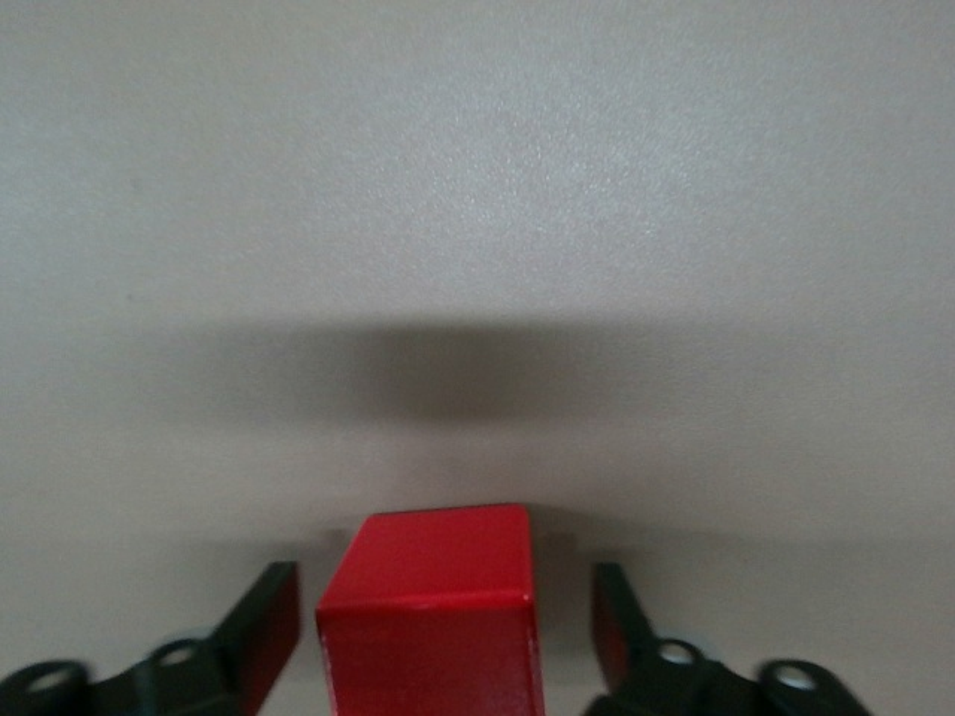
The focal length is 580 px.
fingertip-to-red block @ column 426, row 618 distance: 4 cm.
